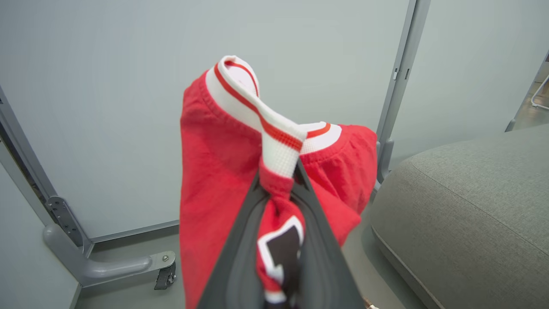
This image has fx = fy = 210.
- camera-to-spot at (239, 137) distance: 0.107 m
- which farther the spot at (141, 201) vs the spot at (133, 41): the spot at (141, 201)
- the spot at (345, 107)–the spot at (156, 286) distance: 0.706 m
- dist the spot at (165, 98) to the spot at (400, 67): 0.702 m
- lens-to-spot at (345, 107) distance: 0.658 m
